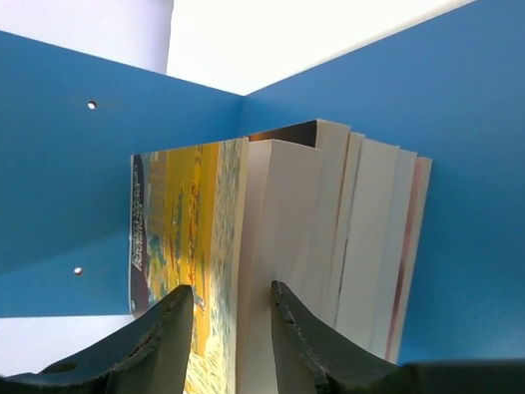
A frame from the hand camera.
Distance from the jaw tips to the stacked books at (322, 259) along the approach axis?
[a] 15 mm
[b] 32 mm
[a] 15 mm
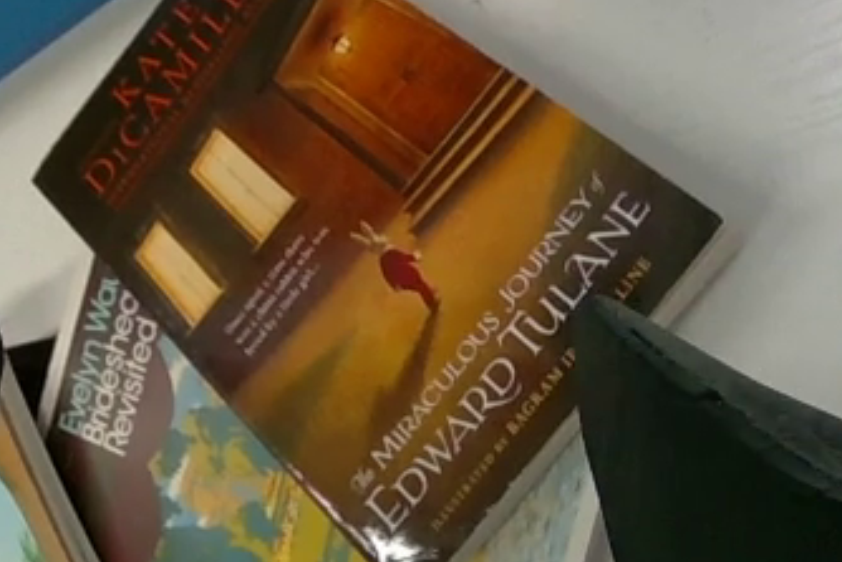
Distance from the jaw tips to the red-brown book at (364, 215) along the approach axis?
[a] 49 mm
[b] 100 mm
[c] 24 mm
[b] 100 mm
